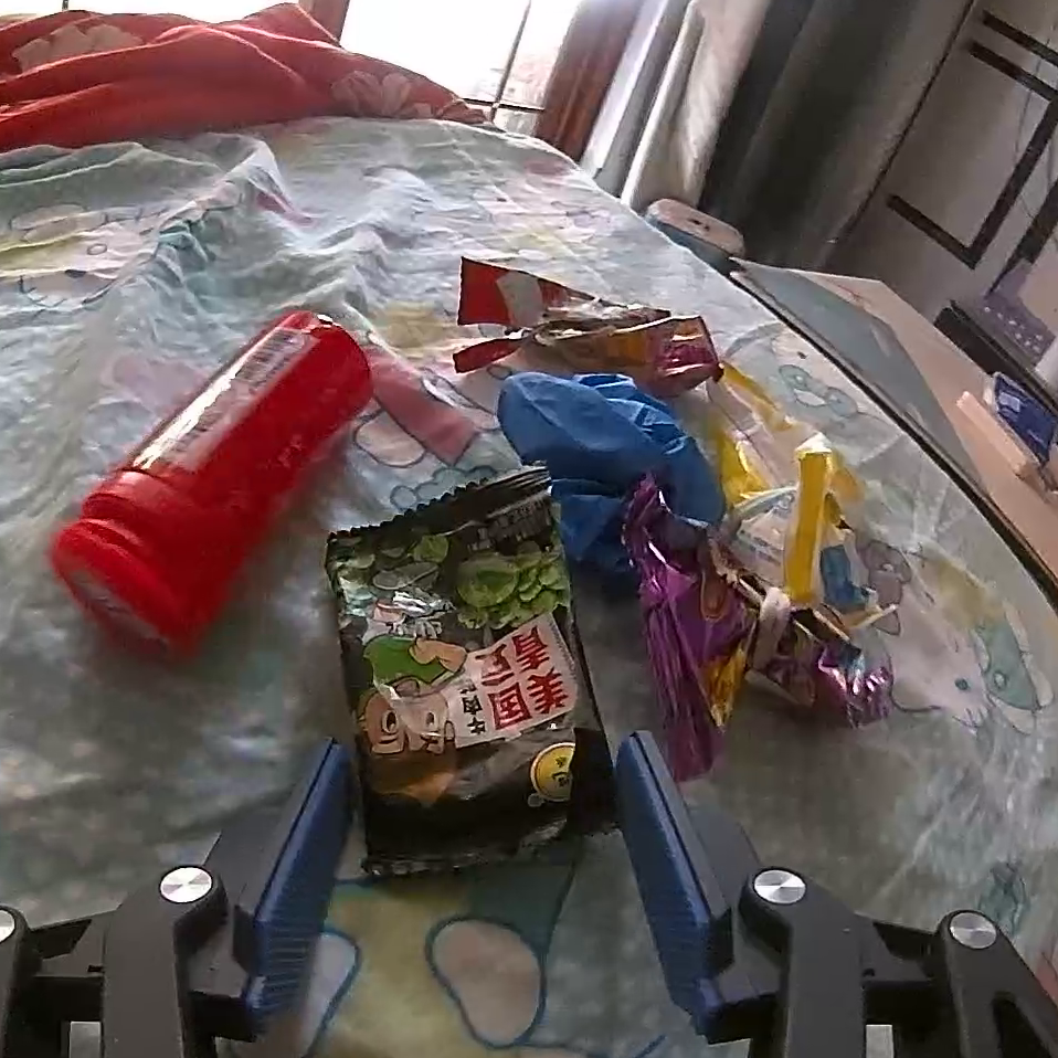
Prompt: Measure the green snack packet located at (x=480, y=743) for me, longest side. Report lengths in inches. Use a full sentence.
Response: Physically, the green snack packet located at (x=480, y=743) is about 2.7 inches in length.

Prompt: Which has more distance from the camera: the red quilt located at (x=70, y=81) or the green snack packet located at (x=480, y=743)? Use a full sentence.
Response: Comparing how far the green snack packet located at (x=480, y=743) and the red quilt located at (x=70, y=81) are from the camera, the farther is the red quilt.

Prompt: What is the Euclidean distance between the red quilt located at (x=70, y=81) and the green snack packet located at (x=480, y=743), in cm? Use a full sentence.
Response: The segment joining the red quilt located at (x=70, y=81) and the green snack packet located at (x=480, y=743) has a length of 42.5 centimetres.

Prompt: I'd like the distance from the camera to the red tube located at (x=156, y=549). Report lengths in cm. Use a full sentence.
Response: The red tube located at (x=156, y=549) lies at roughly 10.9 centimetres from the camera.

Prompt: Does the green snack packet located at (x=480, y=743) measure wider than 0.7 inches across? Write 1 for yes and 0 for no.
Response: 1

